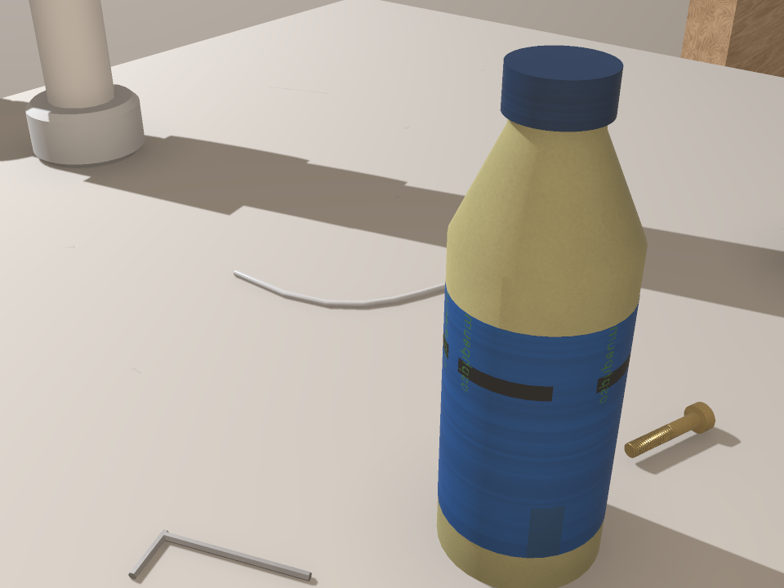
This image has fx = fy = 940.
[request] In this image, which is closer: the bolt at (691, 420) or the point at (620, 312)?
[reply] the point at (620, 312)
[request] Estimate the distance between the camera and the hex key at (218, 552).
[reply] 30.7 centimetres
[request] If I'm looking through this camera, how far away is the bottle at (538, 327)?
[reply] 24.6 centimetres
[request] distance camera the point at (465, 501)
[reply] 28.8 centimetres
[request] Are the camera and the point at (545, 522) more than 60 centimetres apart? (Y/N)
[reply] N
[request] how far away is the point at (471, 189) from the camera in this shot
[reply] 25.6 centimetres
